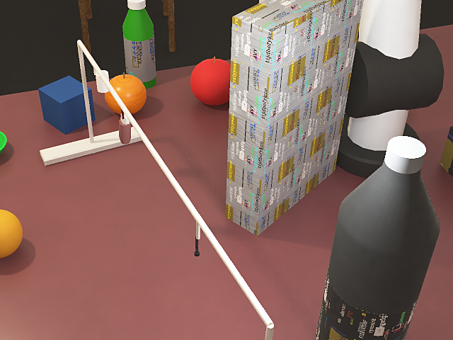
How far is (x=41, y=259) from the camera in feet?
2.72

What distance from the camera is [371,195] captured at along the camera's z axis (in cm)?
53.4

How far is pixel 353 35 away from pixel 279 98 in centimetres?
16.0

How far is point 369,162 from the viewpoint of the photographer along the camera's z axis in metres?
0.95

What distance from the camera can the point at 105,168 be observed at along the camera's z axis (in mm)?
979

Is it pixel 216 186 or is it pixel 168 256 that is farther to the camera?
pixel 216 186

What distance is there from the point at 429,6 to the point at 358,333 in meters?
3.13

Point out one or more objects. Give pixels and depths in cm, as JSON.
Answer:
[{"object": "plug", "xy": [124, 130], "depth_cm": 79.5}, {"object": "cube", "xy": [66, 104], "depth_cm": 101.5}]

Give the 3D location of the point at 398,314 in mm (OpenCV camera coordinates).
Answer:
(156, 131, 582)

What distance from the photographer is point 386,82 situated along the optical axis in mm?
881

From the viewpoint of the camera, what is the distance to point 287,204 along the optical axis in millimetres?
904

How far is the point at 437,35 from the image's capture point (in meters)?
1.36

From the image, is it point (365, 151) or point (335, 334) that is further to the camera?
point (365, 151)

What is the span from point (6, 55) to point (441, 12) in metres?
2.19

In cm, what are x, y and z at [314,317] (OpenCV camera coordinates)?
(10.6, 17.7, 76.7)

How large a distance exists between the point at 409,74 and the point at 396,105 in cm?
4.8

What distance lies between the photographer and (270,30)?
0.69m
